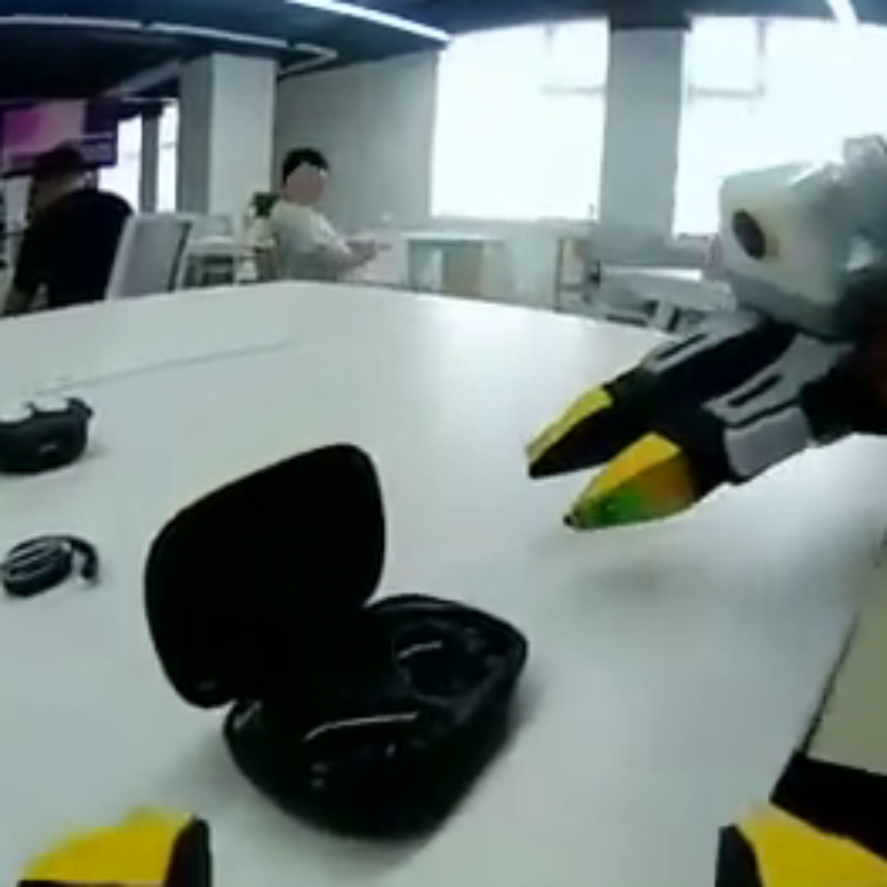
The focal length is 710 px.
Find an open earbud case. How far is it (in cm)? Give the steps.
Position in the image: (338, 662)
Edges: (206, 497), (457, 793)
Span in the image = √((457 - 206)² + (793 - 497)²) = 388 px
Physical span ≈ 9.7 cm
Depth = focal length × physical span / span in the image = 710 × 9.7 / 388 = 17.7 cm
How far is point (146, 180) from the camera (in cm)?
588.2
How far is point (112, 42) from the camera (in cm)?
457.8
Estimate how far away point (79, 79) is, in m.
5.043
